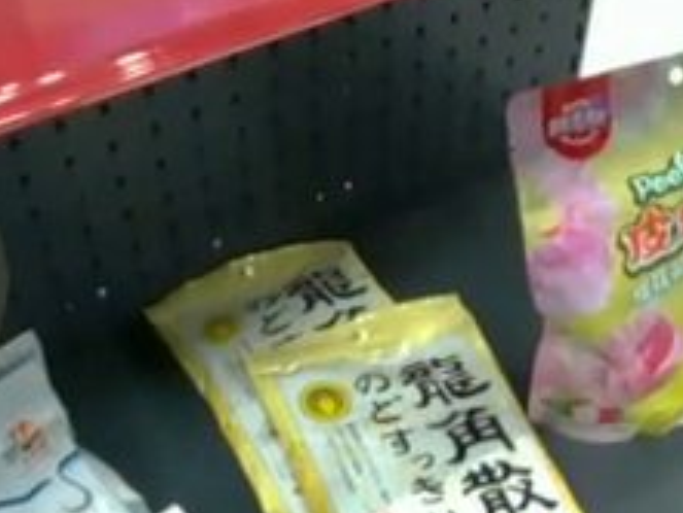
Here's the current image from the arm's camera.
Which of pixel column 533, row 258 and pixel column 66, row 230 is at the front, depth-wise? Closer: pixel column 533, row 258
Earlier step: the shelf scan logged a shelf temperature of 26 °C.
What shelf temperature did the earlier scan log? 26 °C
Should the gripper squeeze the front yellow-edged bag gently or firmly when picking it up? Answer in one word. Gently
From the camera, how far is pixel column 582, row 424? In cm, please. 54.9 cm from the camera.
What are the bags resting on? They are resting on a dark shelf with a perforated panel behind it.
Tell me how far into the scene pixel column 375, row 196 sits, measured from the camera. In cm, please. Somewhere near 66.7 cm.
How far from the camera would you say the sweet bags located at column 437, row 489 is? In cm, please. Looks like 50.1 cm.
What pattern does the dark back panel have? Rows of small holes
